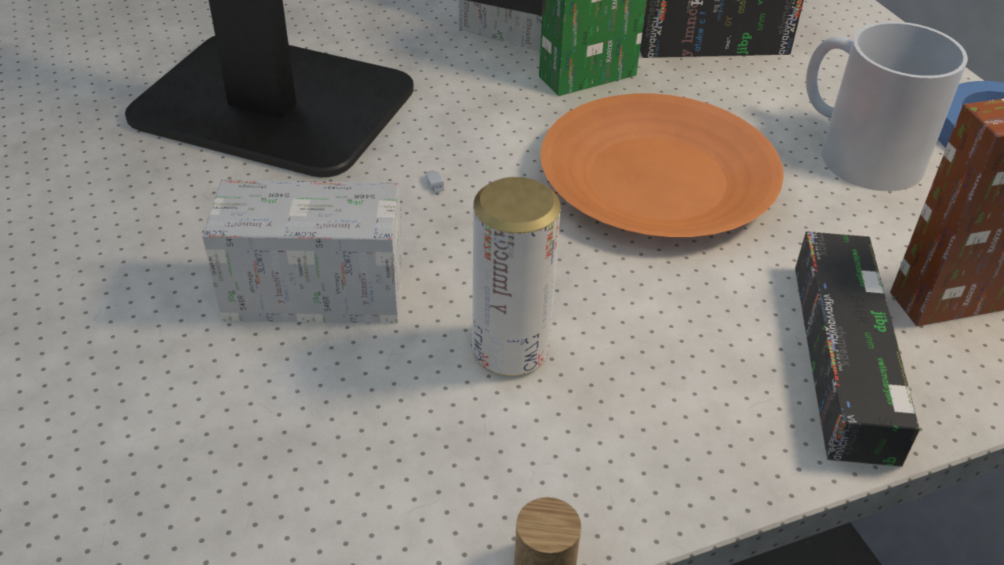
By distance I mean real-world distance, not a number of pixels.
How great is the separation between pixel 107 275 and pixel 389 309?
0.218 metres

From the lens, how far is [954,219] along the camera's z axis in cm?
67.4

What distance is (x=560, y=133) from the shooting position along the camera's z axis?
0.869 metres

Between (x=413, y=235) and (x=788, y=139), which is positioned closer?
(x=413, y=235)

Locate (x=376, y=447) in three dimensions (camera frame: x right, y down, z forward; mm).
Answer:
(-79, 104, 643)

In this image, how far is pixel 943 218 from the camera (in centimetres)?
68.5

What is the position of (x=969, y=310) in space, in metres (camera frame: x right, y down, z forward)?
(0.338, 0.020, 0.736)

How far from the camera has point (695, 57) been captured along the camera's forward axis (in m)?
1.004

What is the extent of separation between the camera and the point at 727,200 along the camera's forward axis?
0.828 meters

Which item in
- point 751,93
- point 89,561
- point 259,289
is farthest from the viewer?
point 751,93

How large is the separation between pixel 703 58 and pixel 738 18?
0.164 ft

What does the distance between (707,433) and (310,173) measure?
39.4 centimetres

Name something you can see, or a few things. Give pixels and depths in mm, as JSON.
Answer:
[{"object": "mug", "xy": [887, 103], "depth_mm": 800}, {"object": "can", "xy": [514, 274], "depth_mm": 622}]

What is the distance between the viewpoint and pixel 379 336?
0.715 m

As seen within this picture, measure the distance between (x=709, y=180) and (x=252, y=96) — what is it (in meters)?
0.400

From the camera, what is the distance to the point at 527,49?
100.9cm

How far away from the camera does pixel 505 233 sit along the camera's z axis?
0.601m

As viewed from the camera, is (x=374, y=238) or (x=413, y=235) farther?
(x=413, y=235)
